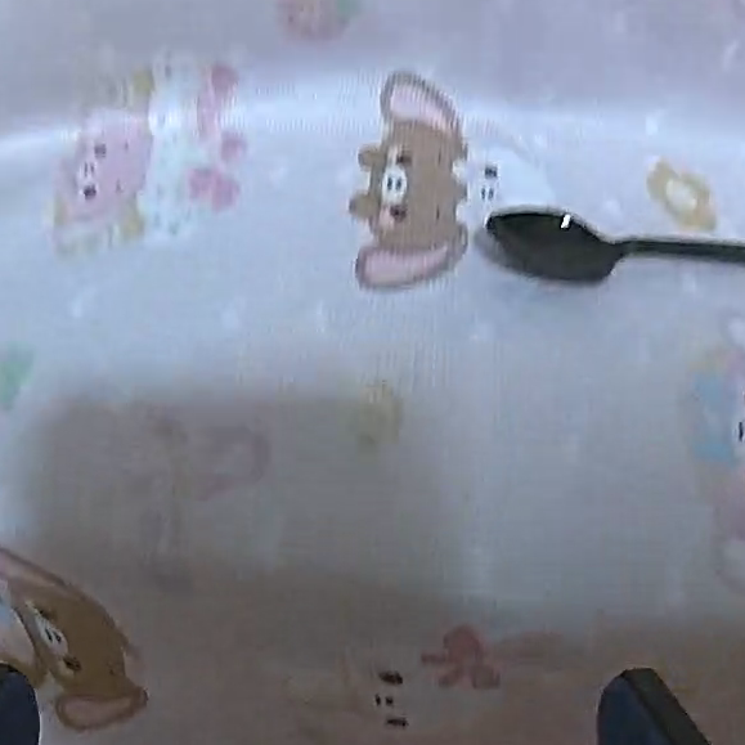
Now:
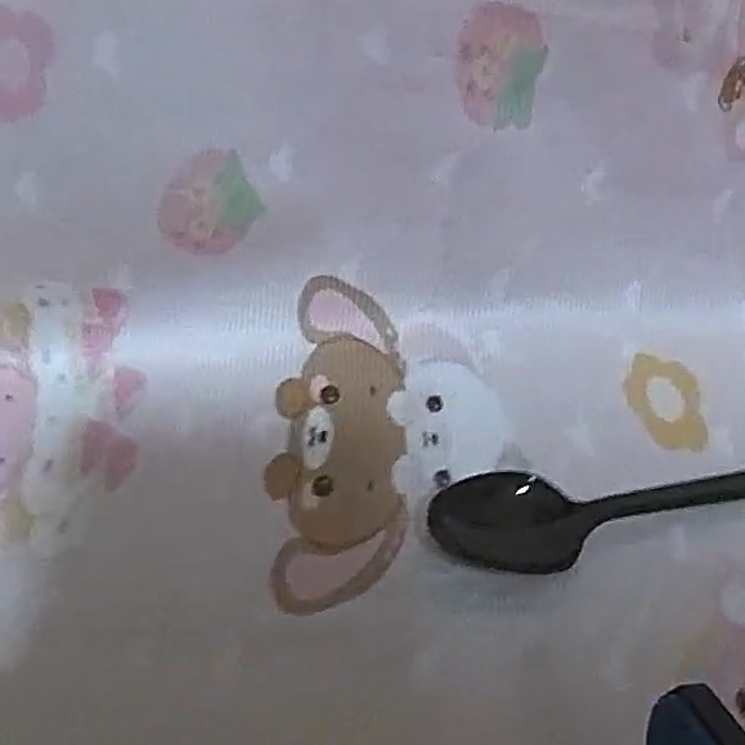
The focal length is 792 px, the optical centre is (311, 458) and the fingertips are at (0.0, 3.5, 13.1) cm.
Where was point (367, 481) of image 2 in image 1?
[435, 212]
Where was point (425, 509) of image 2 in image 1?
[482, 232]
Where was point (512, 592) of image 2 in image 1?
[554, 293]
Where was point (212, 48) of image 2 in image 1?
out of view
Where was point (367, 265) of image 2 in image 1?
[440, 69]
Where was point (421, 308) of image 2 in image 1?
[482, 106]
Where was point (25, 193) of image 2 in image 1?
out of view
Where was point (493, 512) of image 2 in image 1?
[540, 235]
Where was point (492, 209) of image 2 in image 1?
[543, 31]
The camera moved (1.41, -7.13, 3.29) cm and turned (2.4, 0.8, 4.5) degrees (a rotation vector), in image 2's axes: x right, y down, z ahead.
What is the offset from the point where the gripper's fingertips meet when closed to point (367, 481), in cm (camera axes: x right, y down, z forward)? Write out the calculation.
In image 1: (435, 212)
Lens distortion: small
Without the rotation = (435, 212) rotated by (-2.4, -0.8, -4.5) degrees = (404, 240)
Shift in y = 240 - 481 = -241 px
Pixels from centre = 240 - 458 = -218 px
Depth = (focal length × move down - pixels from centre × move ahead) / shift = (792 × (-7.13) - (-218) × 3.29) / (-241) = (-5646.96 - (-717.22)) / (-241) = -4929.74 / (-241) = 20.5 cm
Right of the camera = (x - centre x) × depth / focal length = (367 - 311) × 20.5 / 792 = 1.4 cm
Down from the camera = (y - centre y) × depth / focal length = (481 - 458) × 20.5 / 792 = 0.6 cm
Offset = (right, down, depth) - fingertips = (1.4, 0.6, 20.5) - (0.0, 3.5, 13.1) = (1.4, -2.9, 7.4) cm
Between the fingers? no
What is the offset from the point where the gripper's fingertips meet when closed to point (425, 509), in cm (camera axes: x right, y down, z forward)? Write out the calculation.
In image 1: (482, 232)
Lens distortion: small
Without the rotation = (482, 232) rotated by (-2.4, -0.8, -4.5) degrees = (452, 256)
Shift in y = 256 - 509 = -253 px
Pixels from centre = 256 - 458 = -202 px
Depth = (focal length × move down - pixels from centre × move ahead) / shift = (792 × (-7.13) - (-202) × 3.29) / (-253) = (-5646.96 - (-664.58)) / (-253) = -4982.38 / (-253) = 19.7 cm
Right of the camera = (x - centre x) × depth / focal length = (425 - 311) × 19.7 / 792 = 2.8 cm
Down from the camera = (y - centre y) × depth / focal length = (509 - 458) × 19.7 / 792 = 1.3 cm
Offset = (right, down, depth) - fingertips = (2.8, 1.3, 19.7) - (0.0, 3.5, 13.1) = (2.8, -2.2, 6.6) cm
Between the fingers? no
